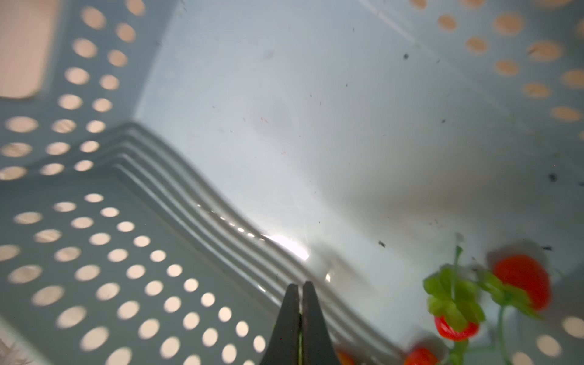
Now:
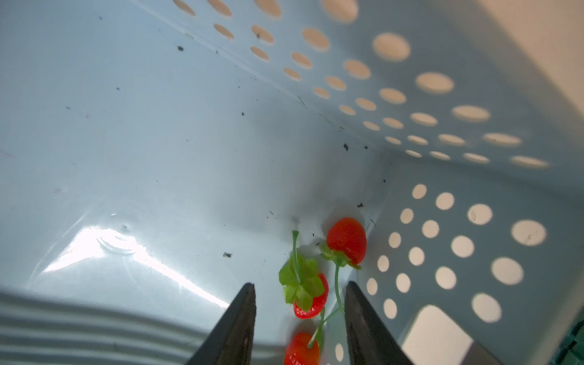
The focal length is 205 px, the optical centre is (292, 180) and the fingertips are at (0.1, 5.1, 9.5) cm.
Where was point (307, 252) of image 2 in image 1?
[461, 273]
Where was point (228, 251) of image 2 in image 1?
[381, 240]
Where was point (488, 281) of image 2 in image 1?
out of view
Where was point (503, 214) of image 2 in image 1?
out of view
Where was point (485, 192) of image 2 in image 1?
out of view
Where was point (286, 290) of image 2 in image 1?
[432, 300]
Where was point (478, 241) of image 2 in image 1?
out of view
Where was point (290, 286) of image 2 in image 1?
[438, 299]
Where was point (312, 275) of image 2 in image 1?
[469, 298]
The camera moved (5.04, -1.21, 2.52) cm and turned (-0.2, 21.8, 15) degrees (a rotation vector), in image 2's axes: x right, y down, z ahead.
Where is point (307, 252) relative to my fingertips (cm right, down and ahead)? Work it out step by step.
Same point in image 1: (461, 273)
Lens distortion: small
With the camera's turn undone = (461, 273) rotated by (0.2, -21.8, -15) degrees = (371, 225)
Disparity in x = 371 - 307 = 64 px
Pixels from centre = 371 - 292 = 79 px
Depth = (focal length × move right - pixels from centre × move ahead) / disparity = (205 × 5.04 - 79 × 2.52) / 64 = (1033.2 - 199.08) / 64 = 834.12 / 64 = 13.0 cm
Right of the camera ≈ 0.9 cm
Down from the camera ≈ 4.2 cm
From the fingertips = (right, down, depth) - fingertips = (0.9, 4.2, 13.0) - (0.1, 5.1, 9.5) = (0.8, -0.9, 3.5) cm
Would the fingertips close on that exact spot? no
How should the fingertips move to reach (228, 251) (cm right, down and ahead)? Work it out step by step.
Same point in image 1: (381, 240)
Lens distortion: small
With the camera's turn undone = (381, 240) rotated by (0.2, -21.8, -15) degrees = (310, 221)
Disparity in x = 310 - 228 = 82 px
Pixels from centre = 310 - 292 = 18 px
Depth = (focal length × move right - pixels from centre × move ahead) / disparity = (205 × 5.04 - 18 × 2.52) / 82 = (1033.2 - 45.36) / 82 = 987.84 / 82 = 12.0 cm
Right of the camera ≈ -3.8 cm
Down from the camera ≈ 3.8 cm
From the fingertips = (right, down, depth) - fingertips = (-3.8, 3.8, 12.0) - (0.1, 5.1, 9.5) = (-3.9, -1.3, 2.5) cm
Would the fingertips close on that exact spot? no
